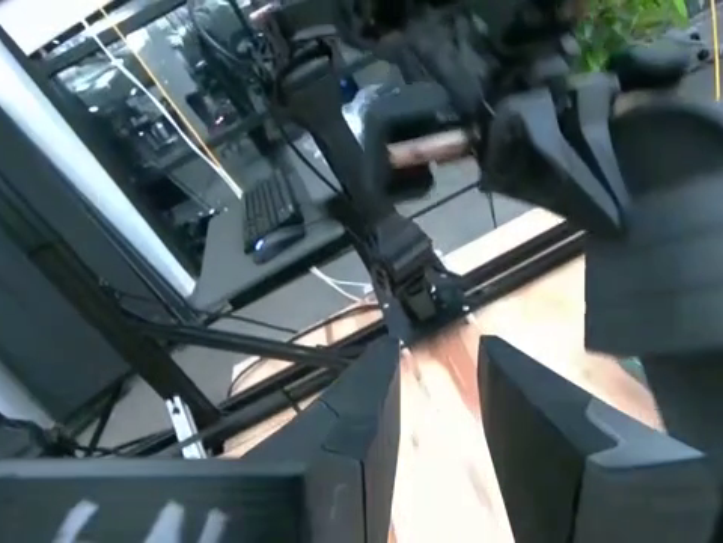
Query: The point at (176, 234) and the point at (32, 319): distance (cm)? A rough figure will do. Number only.
Result: 120
Query: Pick the nearer of the point at (547, 451) and the point at (29, 199).
Result: point at (547, 451)
Query: how far the point at (536, 242) from the point at (547, 451)
(in cm) A rough figure will do. Number only.
Result: 74
Query: depth from camera for the point at (32, 319)
(in cm) A rough figure will do. Number only.
Result: 292
Query: Guess how far the point at (536, 242) is from the lens. (in cm) A rough figure will do. Number only.
Result: 76
Query: I'd like to know the distance between the point at (122, 263) and the point at (29, 199). (in cm) A rough figure will do. Number only.
Result: 299
